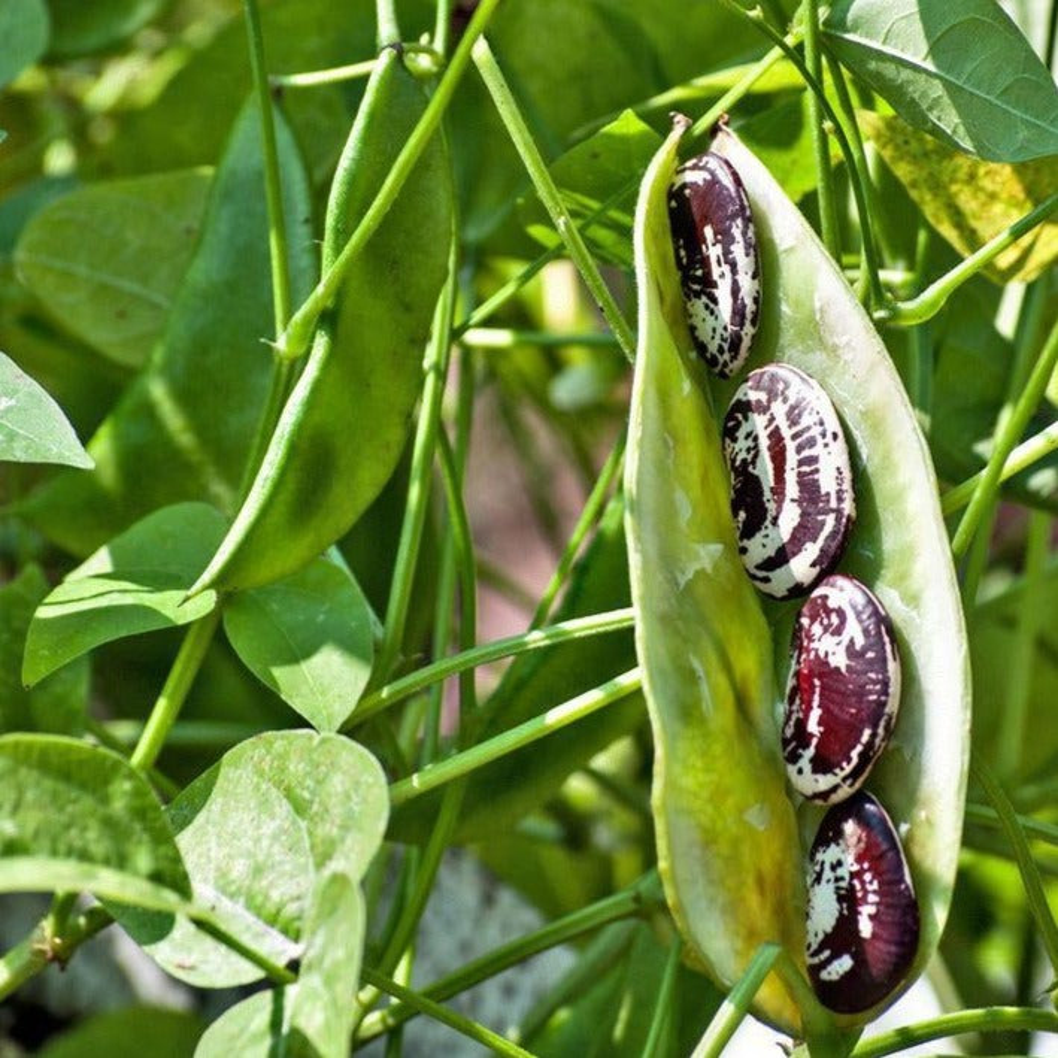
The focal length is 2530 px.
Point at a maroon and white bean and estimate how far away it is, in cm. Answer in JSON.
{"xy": [787, 481], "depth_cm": 24.6}
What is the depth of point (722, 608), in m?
0.24
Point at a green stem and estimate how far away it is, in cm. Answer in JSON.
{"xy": [420, 479], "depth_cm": 28.4}
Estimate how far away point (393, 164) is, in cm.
26.1
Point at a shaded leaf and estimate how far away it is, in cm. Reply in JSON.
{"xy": [266, 848], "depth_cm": 23.9}
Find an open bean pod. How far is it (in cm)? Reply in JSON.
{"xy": [752, 630], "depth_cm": 24.8}
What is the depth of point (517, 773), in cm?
30.2
